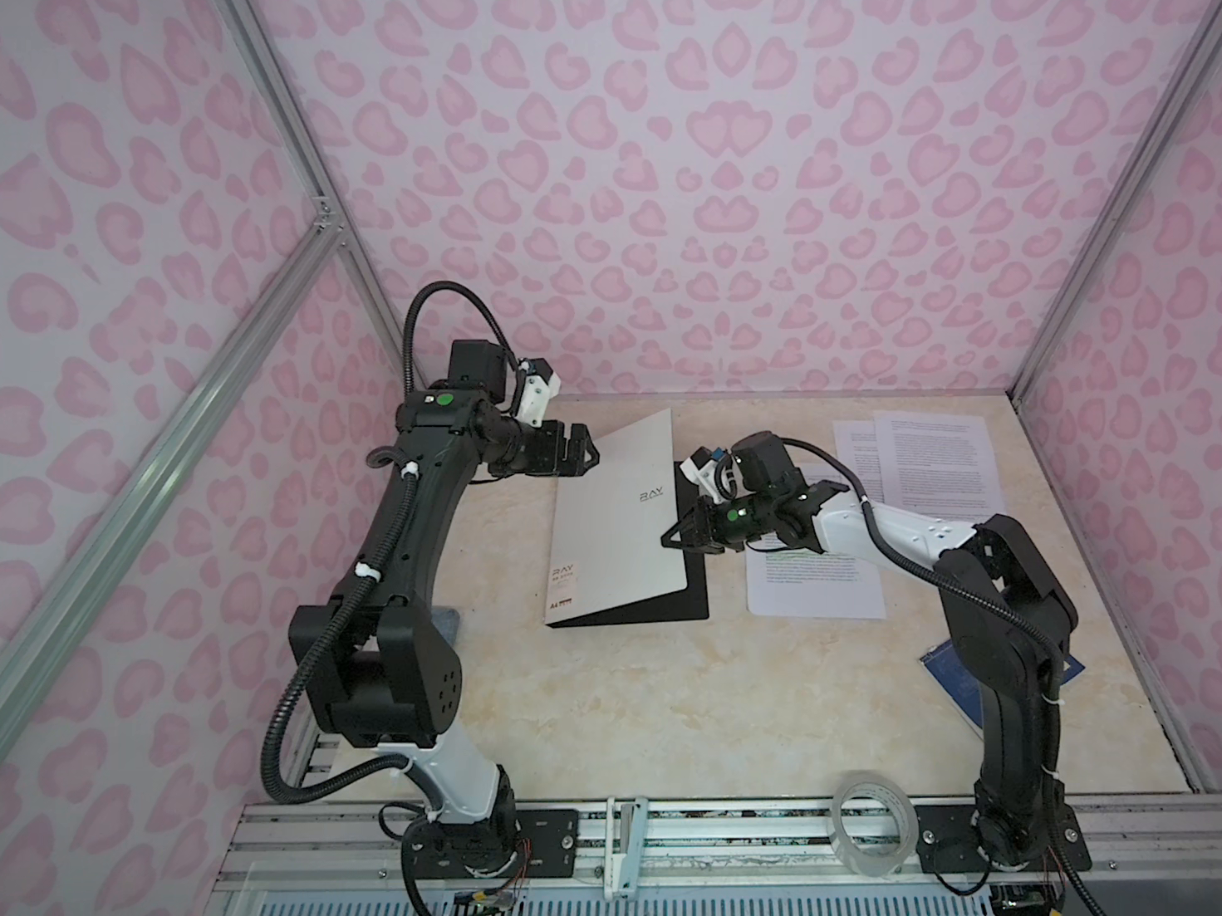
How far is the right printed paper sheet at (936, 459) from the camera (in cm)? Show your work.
True size ~ 21.7 cm
Endpoints: (876, 459), (995, 459)
Apparent size = 995 - 876 = 119 px
Focal length ~ 620 px
Depth = focal length * true size / apparent size = 620 * 21.7 / 119 = 113.1 cm
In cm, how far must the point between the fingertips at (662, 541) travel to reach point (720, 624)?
16.5
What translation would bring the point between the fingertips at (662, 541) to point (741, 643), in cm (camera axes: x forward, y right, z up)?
3.5, 11.5, -15.6
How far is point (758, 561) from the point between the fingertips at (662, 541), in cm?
19.7
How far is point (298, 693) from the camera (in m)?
0.394
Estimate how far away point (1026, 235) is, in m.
1.010
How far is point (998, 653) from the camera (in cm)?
51.9
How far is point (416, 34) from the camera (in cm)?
78.8
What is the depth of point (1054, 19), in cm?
78.7
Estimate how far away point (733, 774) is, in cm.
80.5
